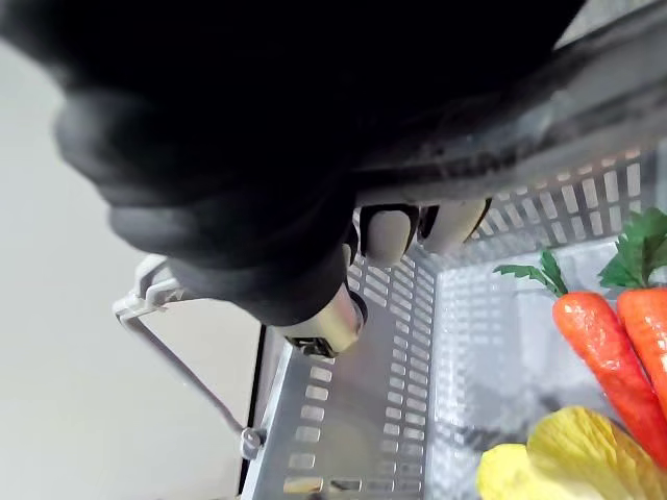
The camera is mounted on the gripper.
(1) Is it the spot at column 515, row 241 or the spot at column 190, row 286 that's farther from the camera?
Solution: the spot at column 515, row 241
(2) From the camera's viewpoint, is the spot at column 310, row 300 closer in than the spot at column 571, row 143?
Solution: nope
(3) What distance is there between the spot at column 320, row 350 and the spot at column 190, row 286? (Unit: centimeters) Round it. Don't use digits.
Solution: five centimetres
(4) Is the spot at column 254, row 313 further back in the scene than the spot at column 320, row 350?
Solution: nope
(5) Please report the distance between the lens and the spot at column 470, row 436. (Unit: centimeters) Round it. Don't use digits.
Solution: twenty-seven centimetres
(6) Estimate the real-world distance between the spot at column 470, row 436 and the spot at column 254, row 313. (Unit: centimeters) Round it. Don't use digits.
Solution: twenty-eight centimetres
